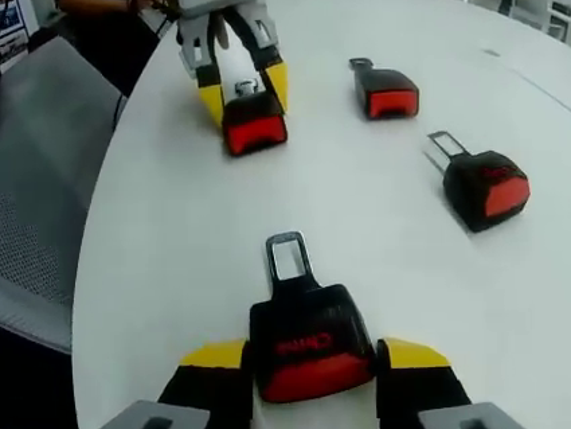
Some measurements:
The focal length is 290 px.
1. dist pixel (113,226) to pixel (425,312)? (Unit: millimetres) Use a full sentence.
Pixel (425,312) lies at a distance from pixel (113,226) of about 251 millimetres.
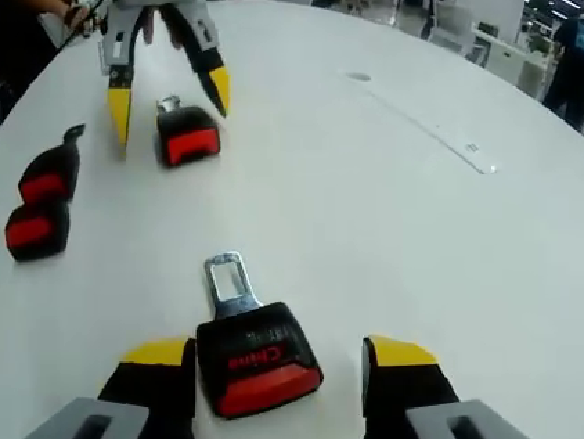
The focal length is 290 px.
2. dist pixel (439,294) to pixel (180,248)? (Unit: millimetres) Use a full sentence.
Pixel (180,248) lies at a distance from pixel (439,294) of about 171 millimetres.
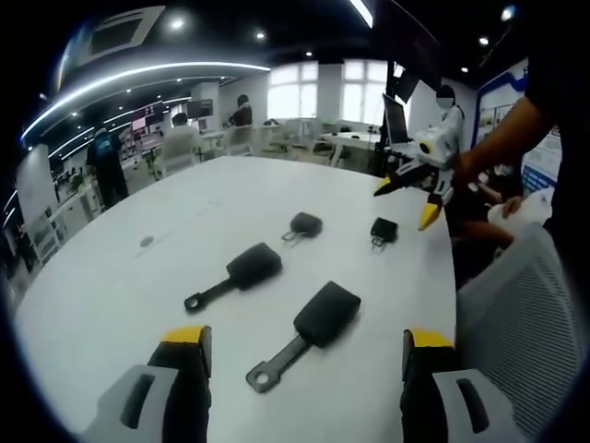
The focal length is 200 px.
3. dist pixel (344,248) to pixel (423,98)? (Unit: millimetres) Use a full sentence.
Pixel (423,98) lies at a distance from pixel (344,248) of about 3373 millimetres.
